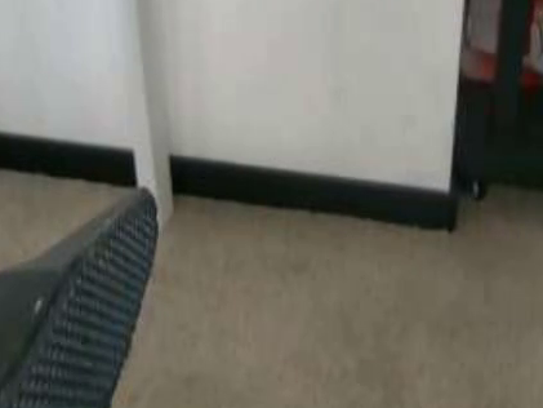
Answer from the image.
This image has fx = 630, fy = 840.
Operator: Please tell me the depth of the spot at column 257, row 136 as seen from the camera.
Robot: Looks like 0.982 m.
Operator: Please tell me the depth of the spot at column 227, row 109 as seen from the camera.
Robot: Looks like 0.976 m.
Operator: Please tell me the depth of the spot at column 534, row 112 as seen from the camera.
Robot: Looks like 1.064 m.
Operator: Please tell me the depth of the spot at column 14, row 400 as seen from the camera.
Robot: Looks like 0.079 m.
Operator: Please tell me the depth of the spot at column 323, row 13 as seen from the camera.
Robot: Looks like 0.881 m.
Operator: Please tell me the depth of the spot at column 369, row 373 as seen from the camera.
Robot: Looks like 0.755 m.
